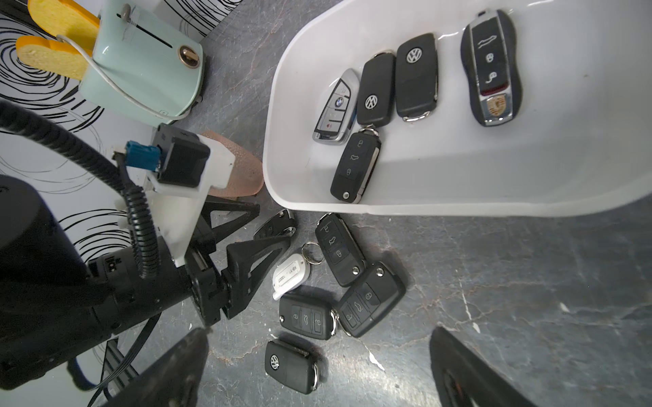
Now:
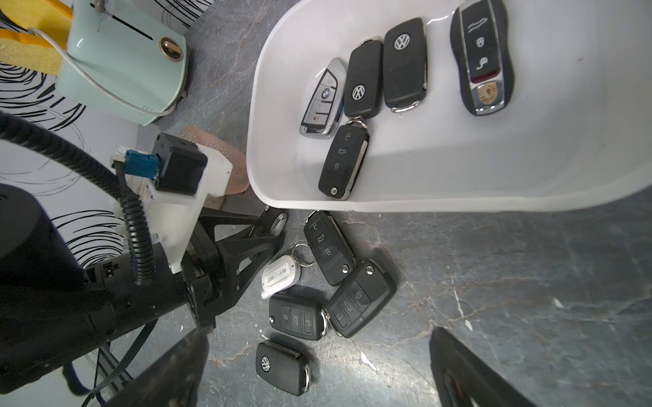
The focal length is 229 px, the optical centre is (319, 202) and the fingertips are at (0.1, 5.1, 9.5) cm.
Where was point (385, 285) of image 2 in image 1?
[394, 287]
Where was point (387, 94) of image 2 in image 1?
[399, 104]
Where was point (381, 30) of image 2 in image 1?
[393, 44]
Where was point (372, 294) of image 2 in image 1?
[382, 295]
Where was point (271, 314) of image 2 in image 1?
[281, 313]
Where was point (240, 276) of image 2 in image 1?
[251, 279]
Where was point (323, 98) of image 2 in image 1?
[336, 106]
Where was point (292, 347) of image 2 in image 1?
[301, 347]
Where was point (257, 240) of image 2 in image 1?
[267, 241]
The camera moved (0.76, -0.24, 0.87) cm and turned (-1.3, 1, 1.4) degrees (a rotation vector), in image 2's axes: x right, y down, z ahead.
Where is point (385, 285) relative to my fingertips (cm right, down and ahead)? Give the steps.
Same point in image 1: (394, 287)
Lens distortion: small
Corrected for the turn = (394, 287) rotated by (1.3, -1, -1.4) degrees = (391, 279)
Shift in x = 391 - 385 = 6 px, too small to triangulate
Estimated depth ≈ 17.3 cm
Right of the camera ≈ 5.0 cm
Down from the camera ≈ 5.9 cm
From the fingertips = (right, down, depth) - fingertips = (5.0, 5.9, 17.3) - (0.1, 5.1, 9.5) = (4.9, 0.8, 7.8) cm
Between the fingers? no
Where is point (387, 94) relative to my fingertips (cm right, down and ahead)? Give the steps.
Same point in image 1: (399, 104)
Lens distortion: small
Corrected for the turn = (399, 104) rotated by (1.3, -1, -1.4) degrees = (393, 96)
Shift in x = 393 - 387 = 6 px, too small to triangulate
Estimated depth ≈ 18.6 cm
Right of the camera ≈ 5.5 cm
Down from the camera ≈ -8.3 cm
From the fingertips = (right, down, depth) - fingertips = (5.5, -8.3, 18.6) - (0.1, 5.1, 9.5) = (5.4, -13.4, 9.1) cm
Between the fingers? no
